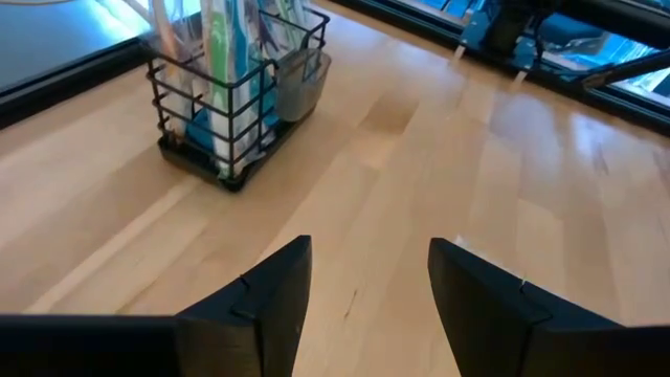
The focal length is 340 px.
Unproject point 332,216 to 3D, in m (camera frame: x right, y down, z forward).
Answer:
(-0.005, 0.021, 0.288)

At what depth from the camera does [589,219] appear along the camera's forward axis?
0.356 metres

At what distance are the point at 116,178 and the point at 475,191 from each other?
327mm

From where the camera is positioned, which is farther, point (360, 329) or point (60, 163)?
point (60, 163)

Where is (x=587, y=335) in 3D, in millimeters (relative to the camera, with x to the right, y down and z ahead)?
(35, 20, 47)

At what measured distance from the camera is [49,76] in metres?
0.304

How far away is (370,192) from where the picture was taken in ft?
1.032

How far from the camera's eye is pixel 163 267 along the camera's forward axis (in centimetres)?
22.8

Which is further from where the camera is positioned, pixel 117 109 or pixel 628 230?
pixel 628 230

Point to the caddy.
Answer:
[232,100]

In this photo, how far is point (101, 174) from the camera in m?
0.266

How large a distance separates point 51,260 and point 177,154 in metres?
0.110

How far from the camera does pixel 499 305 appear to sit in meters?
0.067

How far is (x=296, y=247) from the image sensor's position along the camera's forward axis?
95mm

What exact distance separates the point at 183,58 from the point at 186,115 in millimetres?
48

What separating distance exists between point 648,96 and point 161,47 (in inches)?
28.13

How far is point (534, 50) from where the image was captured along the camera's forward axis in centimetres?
57.3
